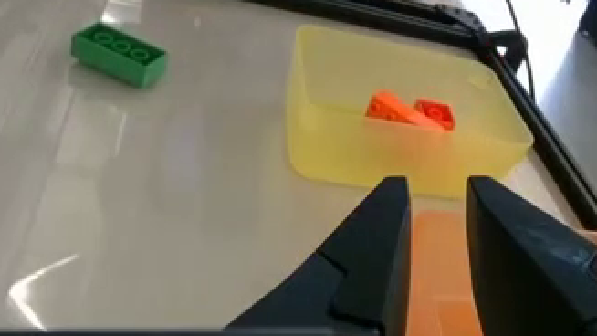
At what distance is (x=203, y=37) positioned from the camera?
564mm

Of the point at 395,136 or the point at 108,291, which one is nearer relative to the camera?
the point at 108,291

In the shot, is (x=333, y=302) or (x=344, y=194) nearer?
(x=333, y=302)

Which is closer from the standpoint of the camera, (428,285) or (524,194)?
(428,285)

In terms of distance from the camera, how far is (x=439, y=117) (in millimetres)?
513

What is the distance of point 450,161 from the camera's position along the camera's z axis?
434mm

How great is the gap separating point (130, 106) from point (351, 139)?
166mm

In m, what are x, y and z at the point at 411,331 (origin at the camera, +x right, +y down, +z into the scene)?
(0.062, 0.087, 0.323)

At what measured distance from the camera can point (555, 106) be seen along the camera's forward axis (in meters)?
2.538

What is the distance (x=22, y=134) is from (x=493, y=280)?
1.259 ft

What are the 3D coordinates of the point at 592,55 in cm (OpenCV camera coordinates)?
(169.0, -63.6, 315.5)

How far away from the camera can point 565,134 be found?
7.736 ft

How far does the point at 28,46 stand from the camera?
48.6cm

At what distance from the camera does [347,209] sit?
1.407 ft

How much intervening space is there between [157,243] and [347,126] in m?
0.142

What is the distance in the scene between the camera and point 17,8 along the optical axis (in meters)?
0.523

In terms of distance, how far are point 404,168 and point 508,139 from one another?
9.3cm

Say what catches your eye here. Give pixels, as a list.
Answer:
- orange block (408, 112)
